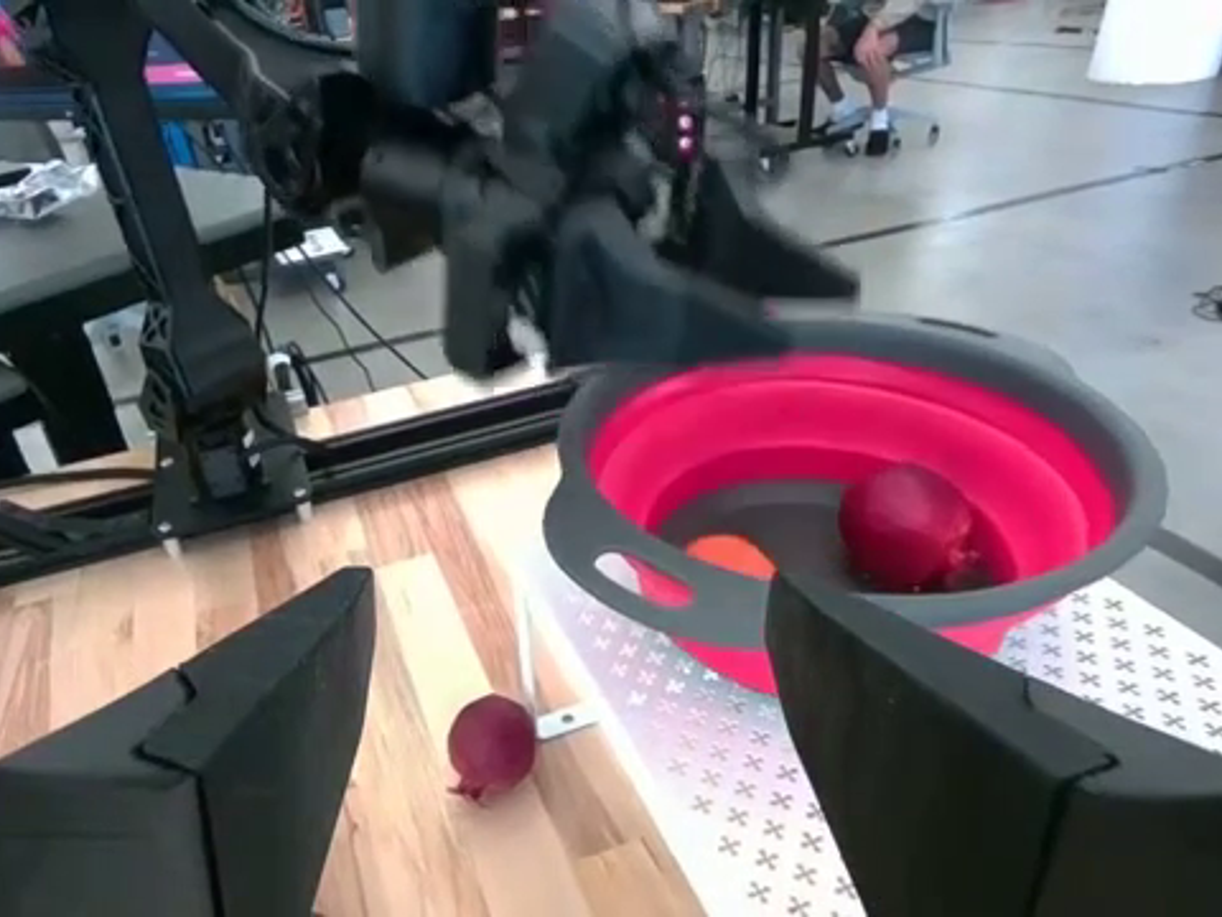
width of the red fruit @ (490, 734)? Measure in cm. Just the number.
4.5
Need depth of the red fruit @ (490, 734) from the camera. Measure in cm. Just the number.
42.5
